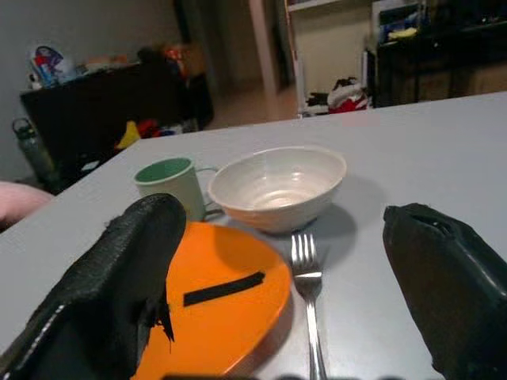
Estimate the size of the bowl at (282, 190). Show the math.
True span ≈ 14.6 cm
Endpoints: (207, 190), (333, 190)
Span in pixels = 333 - 207 = 126 px
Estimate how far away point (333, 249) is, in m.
0.347
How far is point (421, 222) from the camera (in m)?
0.082
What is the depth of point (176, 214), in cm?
9.2
